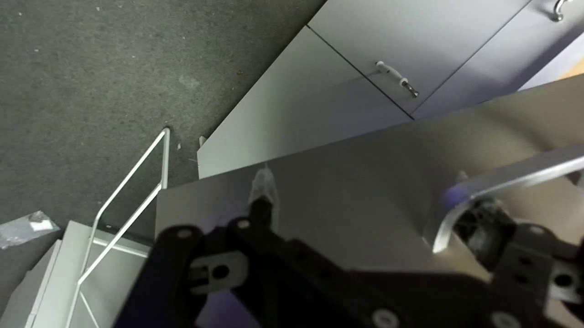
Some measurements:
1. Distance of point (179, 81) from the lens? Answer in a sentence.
Point (179, 81) is at a depth of 45.6 inches.
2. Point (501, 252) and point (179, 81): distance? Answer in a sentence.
The Euclidean distance from point (501, 252) to point (179, 81) measures 46.5 inches.
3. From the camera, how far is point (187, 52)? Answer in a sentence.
Relative to the camera, point (187, 52) sits at a depth of 43.7 inches.
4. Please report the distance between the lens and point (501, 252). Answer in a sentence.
The range from the camera to point (501, 252) is 4.9 inches.
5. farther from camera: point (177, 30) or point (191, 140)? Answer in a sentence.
Of point (177, 30) and point (191, 140), the more distant from the viewpoint is point (191, 140).
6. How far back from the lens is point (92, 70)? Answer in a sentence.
The depth at point (92, 70) is 42.4 inches.
